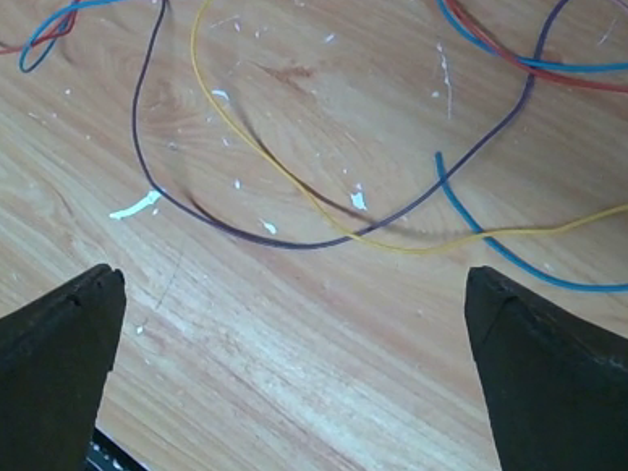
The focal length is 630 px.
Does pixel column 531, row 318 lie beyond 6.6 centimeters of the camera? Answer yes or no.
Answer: yes
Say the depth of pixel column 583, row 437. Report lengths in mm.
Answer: 94 millimeters
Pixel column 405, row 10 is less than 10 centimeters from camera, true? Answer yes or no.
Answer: no
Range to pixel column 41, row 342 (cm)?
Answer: 10.8 centimeters
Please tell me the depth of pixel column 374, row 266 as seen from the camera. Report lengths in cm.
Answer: 27.9 centimeters
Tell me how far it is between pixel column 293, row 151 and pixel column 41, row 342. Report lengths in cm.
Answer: 19.2 centimeters
